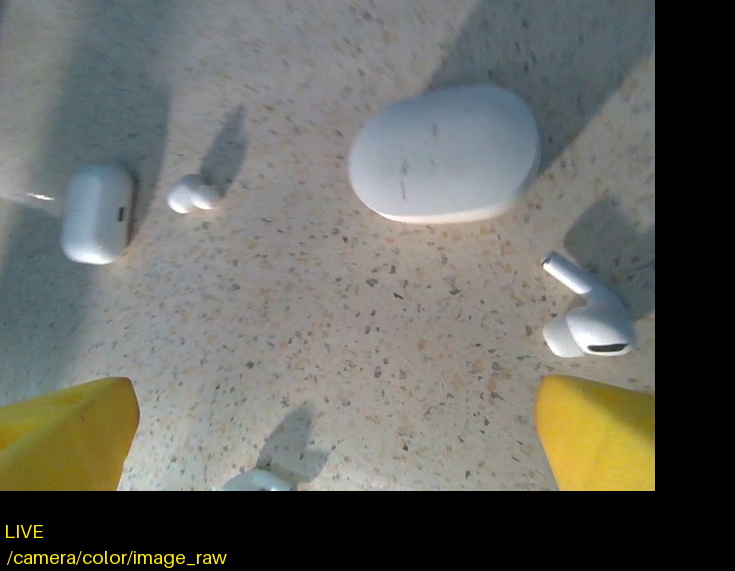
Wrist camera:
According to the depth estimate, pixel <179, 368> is 0.205 metres from the camera.
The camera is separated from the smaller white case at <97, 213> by 0.221 metres.
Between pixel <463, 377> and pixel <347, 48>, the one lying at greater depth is pixel <347, 48>.
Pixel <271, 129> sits 0.191 metres from the camera.
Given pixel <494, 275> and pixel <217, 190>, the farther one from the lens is pixel <217, 190>.
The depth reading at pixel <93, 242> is 0.220 metres.
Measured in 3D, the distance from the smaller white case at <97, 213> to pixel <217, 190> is 0.075 metres.
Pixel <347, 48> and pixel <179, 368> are 0.174 metres apart.
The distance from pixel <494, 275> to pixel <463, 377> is 0.037 metres.
